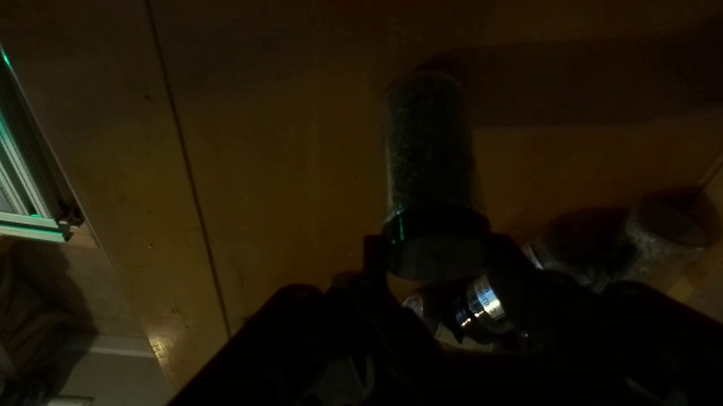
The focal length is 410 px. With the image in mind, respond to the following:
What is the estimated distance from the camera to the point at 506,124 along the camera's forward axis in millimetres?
230

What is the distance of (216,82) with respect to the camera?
22.0cm

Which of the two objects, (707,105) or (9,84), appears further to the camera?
(9,84)

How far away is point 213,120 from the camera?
237 mm

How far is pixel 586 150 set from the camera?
240mm

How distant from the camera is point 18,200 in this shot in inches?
16.76

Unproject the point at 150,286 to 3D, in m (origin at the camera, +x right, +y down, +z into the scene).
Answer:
(-0.182, 0.069, 0.353)

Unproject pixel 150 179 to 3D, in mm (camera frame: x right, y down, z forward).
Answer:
(-139, -17, 270)

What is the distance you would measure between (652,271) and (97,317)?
255.2 centimetres

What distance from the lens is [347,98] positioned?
224mm

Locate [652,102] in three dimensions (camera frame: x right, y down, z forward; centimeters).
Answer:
(15.1, -5.4, 21.8)

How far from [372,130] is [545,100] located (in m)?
0.094

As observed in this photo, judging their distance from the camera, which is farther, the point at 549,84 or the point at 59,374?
the point at 59,374

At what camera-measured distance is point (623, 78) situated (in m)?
0.210

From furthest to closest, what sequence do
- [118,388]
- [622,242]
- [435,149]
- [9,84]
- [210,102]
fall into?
[118,388] → [9,84] → [622,242] → [210,102] → [435,149]

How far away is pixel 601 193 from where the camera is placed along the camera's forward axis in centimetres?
26.2

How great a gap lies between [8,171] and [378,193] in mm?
376

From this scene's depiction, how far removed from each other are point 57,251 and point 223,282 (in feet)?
6.361

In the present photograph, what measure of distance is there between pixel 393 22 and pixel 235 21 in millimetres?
75

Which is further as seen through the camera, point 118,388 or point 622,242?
point 118,388

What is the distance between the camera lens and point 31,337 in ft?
6.545

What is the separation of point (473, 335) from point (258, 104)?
0.720 feet

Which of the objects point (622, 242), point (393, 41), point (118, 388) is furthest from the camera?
point (118, 388)
